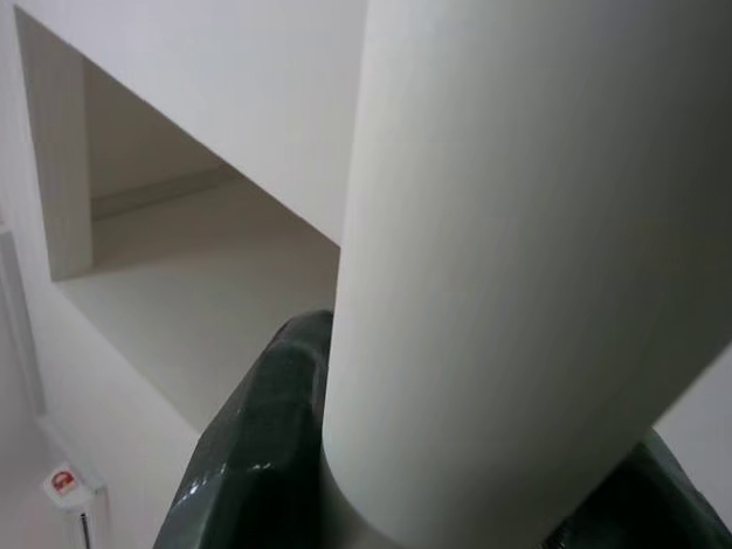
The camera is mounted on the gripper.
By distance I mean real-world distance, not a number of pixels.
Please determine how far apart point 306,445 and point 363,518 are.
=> 12 mm
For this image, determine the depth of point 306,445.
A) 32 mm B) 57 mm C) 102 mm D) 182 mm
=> B) 57 mm
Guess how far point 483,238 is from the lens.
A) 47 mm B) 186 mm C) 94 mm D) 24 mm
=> A) 47 mm
